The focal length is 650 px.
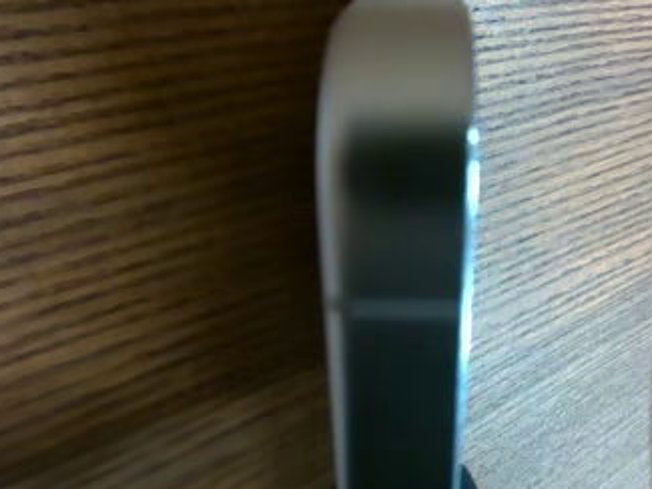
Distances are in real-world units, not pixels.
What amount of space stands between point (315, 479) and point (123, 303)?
5.4 cm

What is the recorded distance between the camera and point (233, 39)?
83mm

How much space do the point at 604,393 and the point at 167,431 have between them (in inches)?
5.37

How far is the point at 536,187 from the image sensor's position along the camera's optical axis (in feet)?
0.42

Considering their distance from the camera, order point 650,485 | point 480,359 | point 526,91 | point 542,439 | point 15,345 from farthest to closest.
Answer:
1. point 650,485
2. point 542,439
3. point 480,359
4. point 526,91
5. point 15,345

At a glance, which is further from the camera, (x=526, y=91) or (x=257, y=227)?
(x=526, y=91)

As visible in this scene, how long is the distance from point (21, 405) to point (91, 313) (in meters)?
0.01

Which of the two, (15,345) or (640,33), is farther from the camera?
(640,33)

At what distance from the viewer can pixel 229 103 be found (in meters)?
0.09

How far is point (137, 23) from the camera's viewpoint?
7.6cm

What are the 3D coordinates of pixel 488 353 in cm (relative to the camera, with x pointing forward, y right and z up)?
(14.0, 3.6, -2.4)

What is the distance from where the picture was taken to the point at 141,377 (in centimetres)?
9.2

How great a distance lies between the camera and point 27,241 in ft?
0.26

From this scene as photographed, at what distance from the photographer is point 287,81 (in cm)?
8.9

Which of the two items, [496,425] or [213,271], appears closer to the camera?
[213,271]

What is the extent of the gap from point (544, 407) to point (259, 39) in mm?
123

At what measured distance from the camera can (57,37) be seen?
73 mm

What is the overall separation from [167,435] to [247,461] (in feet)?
0.06

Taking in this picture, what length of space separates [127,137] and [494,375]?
9.8 centimetres

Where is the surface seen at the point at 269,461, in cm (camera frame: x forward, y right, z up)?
(11.1, -0.9, -3.7)

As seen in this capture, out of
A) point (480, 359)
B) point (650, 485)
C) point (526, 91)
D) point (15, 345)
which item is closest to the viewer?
point (15, 345)

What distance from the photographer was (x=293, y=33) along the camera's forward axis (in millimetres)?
87

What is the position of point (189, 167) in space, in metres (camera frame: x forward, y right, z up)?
(0.086, -0.017, 0.010)
